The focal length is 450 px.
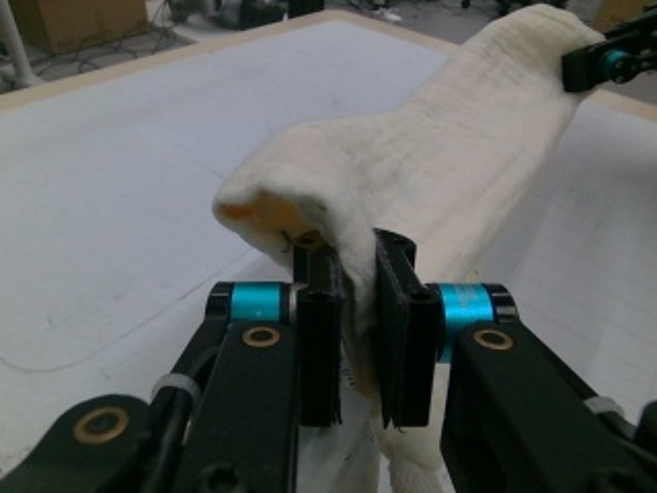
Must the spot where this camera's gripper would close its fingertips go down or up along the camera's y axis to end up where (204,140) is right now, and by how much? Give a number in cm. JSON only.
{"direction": "up", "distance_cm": 8.0}

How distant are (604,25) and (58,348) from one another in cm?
328.7

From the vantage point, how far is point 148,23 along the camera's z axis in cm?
227.4

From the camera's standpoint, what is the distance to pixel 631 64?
0.855 feet

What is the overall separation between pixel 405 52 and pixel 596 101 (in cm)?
19.4

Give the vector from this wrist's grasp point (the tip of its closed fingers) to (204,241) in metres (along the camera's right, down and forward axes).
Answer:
(-0.069, -0.010, 0.116)

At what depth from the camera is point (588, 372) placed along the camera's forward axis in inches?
7.64

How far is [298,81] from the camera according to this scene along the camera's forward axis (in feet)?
1.293

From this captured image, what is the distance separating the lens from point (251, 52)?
1.420 feet

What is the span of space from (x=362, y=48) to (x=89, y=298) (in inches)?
15.42

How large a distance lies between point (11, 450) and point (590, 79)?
0.341 metres

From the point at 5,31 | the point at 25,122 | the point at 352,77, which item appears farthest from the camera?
the point at 5,31

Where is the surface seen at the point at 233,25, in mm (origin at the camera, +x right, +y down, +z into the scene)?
(-497, -1144, 2277)

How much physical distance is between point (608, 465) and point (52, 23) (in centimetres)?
244.3

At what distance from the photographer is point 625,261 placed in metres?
0.253

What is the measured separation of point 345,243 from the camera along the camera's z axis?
0.319 feet

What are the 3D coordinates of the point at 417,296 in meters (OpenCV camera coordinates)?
(0.016, 0.009, 0.080)

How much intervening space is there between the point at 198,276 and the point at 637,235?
254mm

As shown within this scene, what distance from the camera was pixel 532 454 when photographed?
49mm

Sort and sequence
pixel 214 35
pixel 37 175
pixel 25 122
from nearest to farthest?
pixel 37 175, pixel 25 122, pixel 214 35

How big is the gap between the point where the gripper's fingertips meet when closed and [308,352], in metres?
0.039

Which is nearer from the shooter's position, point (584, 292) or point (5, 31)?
point (584, 292)

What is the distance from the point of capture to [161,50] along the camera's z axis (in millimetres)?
2114

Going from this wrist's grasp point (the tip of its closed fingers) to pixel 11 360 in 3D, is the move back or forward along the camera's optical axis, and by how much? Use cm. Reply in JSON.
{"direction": "forward", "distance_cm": 5.4}

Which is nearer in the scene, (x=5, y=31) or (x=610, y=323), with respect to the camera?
(x=610, y=323)

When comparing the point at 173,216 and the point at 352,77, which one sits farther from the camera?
the point at 352,77

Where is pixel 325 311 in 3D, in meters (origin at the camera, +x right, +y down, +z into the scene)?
(-0.001, 0.011, 0.076)
